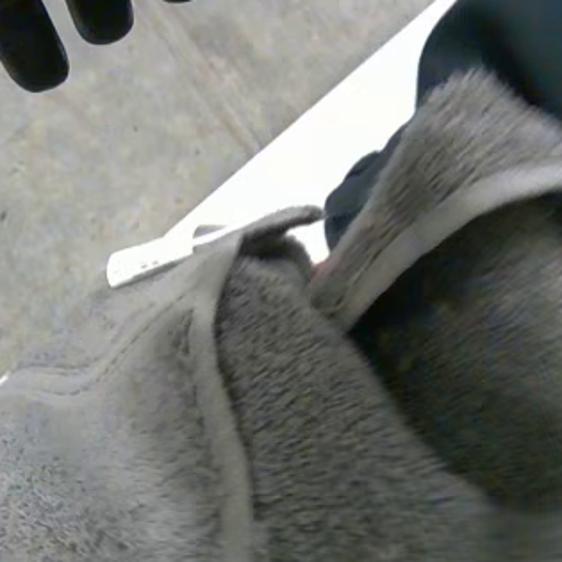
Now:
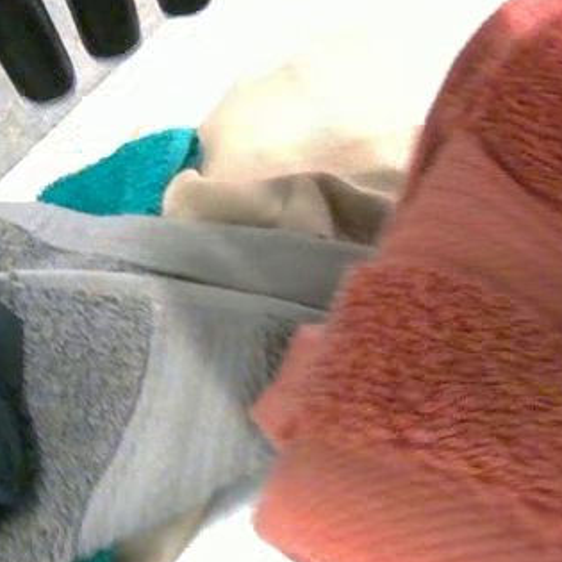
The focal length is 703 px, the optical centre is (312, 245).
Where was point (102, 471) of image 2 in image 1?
out of view
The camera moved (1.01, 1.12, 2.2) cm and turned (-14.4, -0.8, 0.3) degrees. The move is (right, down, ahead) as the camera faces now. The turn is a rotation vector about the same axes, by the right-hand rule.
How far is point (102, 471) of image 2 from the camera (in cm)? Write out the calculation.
In image 1: out of view, so can't triangulate
Depth ≈ 18.5 cm
